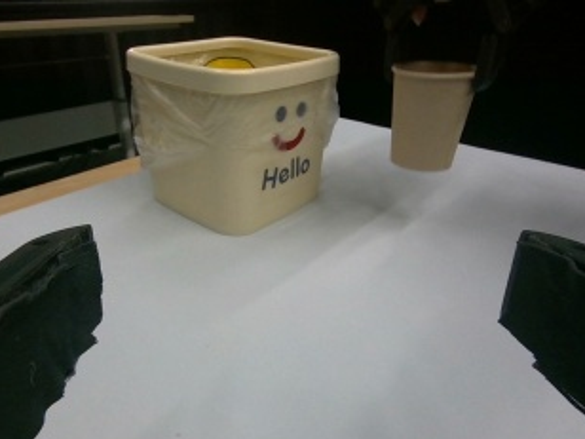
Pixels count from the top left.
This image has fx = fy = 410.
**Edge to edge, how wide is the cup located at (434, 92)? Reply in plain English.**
My estimate is 6.0 cm.

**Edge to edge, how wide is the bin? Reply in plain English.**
My estimate is 19.2 cm.

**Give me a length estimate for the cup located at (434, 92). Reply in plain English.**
Somewhere around 10.1 cm.

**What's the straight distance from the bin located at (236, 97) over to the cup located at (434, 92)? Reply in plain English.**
15.9 cm or so.

